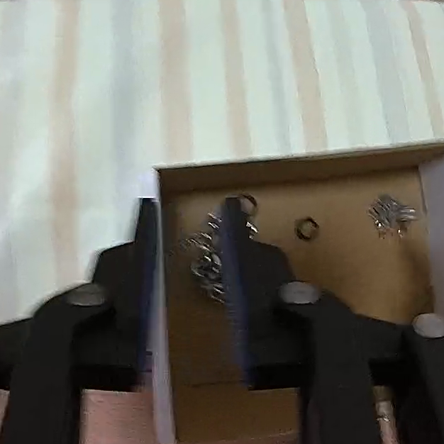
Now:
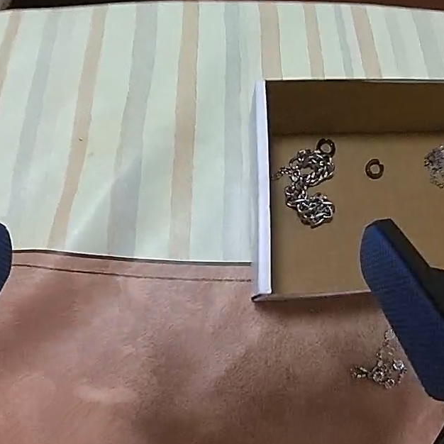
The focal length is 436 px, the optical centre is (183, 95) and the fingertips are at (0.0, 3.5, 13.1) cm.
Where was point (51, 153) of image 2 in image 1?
out of view
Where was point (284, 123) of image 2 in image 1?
[189, 187]
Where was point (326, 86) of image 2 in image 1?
[243, 165]
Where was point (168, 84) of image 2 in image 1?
[39, 128]
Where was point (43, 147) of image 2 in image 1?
out of view
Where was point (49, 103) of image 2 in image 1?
out of view
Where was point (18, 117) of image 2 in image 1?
out of view
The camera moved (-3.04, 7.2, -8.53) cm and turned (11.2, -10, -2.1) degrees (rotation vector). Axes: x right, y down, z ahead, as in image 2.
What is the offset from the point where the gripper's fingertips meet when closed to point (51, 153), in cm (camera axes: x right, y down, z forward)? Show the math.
In image 1: out of view, so can't triangulate
Depth by eye ≈ 31.1 cm
Right of the camera ≈ -9.8 cm
Down from the camera ≈ 4.3 cm
From the fingertips = (right, down, depth) − fingertips = (-9.8, 4.3, 31.1) − (0.0, 3.5, 13.1) = (-9.8, 0.8, 18.0) cm
Is that point where the fingertips would close? no
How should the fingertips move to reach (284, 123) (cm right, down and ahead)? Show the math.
In image 1: (189, 187)
Lens distortion: small
Corrected for the turn = (189, 187) rotated by (-11.2, 10, 2.1) degrees = (264, 286)
Disparity in y = 286 − 123 = 163 px
Pixels from centre = 286 − 95 = 191 px
Depth = (focal length × move down − pixels from centre × move ahead) ÷ disparity = (436 × 7.2 − 191 × (-8.53)) ÷ 163 = (3139.2 − (-1629.23)) ÷ 163 = 4768.43 ÷ 163 = 29.3 cm
Right of the camera ≈ 7.0 cm
Down from the camera ≈ 1.9 cm
From the fingertips = (right, down, depth) − fingertips = (7.0, 1.9, 29.3) − (0.0, 3.5, 13.1) = (7.0, -1.6, 16.2) cm
Is that point where the fingertips would close? no
